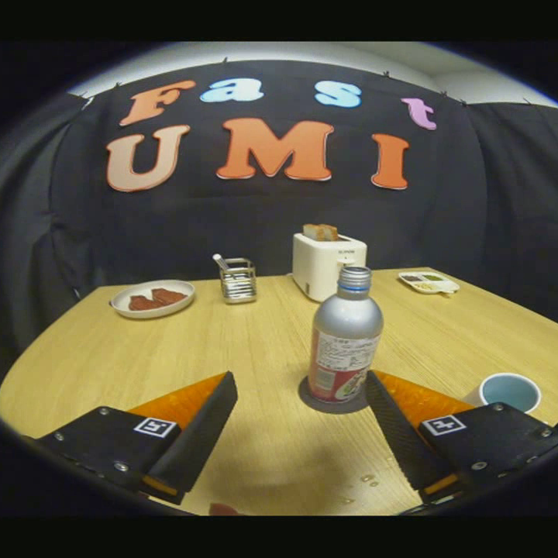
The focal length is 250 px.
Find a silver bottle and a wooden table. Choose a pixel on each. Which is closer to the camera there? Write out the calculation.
Silver bottle: pixel (344, 338), depth ≈ 20.1 cm
Wooden table: pixel (225, 349), depth ≈ 35.1 cm
Depths: 20.1 < 35.1
Closer to the camera: silver bottle
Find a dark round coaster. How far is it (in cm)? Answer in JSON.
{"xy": [326, 401], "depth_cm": 24.9}
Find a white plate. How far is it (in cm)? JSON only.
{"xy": [153, 298], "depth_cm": 48.9}
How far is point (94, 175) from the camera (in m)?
0.48
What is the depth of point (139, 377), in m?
0.28
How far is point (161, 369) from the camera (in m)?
0.30
